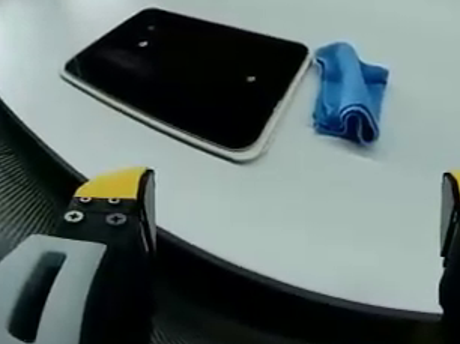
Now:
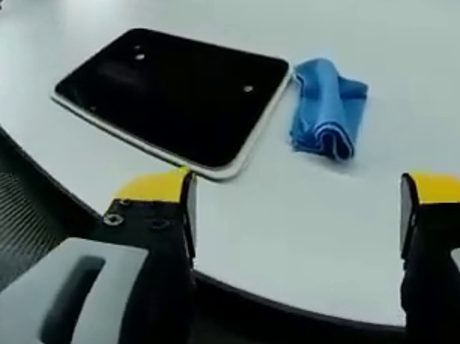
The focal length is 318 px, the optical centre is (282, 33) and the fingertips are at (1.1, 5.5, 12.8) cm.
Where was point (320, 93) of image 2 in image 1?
[342, 77]
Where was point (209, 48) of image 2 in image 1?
[227, 30]
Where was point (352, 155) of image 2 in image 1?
[376, 139]
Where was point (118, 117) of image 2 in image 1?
[131, 97]
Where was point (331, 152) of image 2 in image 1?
[355, 135]
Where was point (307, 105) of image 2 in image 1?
[329, 89]
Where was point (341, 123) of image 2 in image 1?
[367, 106]
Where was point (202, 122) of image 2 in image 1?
[219, 103]
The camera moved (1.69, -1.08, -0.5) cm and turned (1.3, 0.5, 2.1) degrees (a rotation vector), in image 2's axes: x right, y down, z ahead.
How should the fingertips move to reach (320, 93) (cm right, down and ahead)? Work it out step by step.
Same point in image 1: (342, 77)
Lens distortion: small
Without the rotation = (342, 77) rotated by (-1.3, -0.5, -2.1) degrees = (341, 82)
Shift in x = 341 − 320 = 21 px
Pixels from centre = 341 − 282 = 59 px
Depth = (focal length × move right − pixels from centre × move ahead) ÷ shift = (318 × 1.69 − 59 × (-0.5)) ÷ 21 = (537.42 − (-29.5)) ÷ 21 = 566.92 ÷ 21 = 27.0 cm
Right of the camera = (x − centre x) × depth ÷ focal length = (320 − 282) × 27.0 ÷ 318 = 3.2 cm
Down from the camera = (y − centre y) × depth ÷ focal length = (93 − 33) × 27.0 ÷ 318 = 5.1 cm
From the fingertips = (right, down, depth) − fingertips = (3.2, 5.1, 27.0) − (1.1, 5.5, 12.8) = (2.1, -0.4, 14.2) cm
Between the fingers? no
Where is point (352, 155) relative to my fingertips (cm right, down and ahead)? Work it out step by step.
Same point in image 1: (376, 139)
Lens distortion: significant, but it mostly cancels in the depth
Without the rotation = (376, 139) rotated by (-1.3, -0.5, -2.1) degrees = (378, 143)
Shift in x = 378 − 352 = 26 px
Pixels from centre = 378 − 282 = 96 px
Depth = (focal length × move right − pixels from centre × move ahead) ÷ shift = (318 × 1.69 − 96 × (-0.5)) ÷ 26 = (537.42 − (-48)) ÷ 26 = 585.42 ÷ 26 = 22.5 cm
Right of the camera ≈ 5.3 cm
Down from the camera ≈ 9.2 cm
From the fingertips = (right, down, depth) − fingertips = (5.3, 9.2, 22.5) − (1.1, 5.5, 12.8) = (4.2, 3.7, 9.7) cm
Between the fingers? no
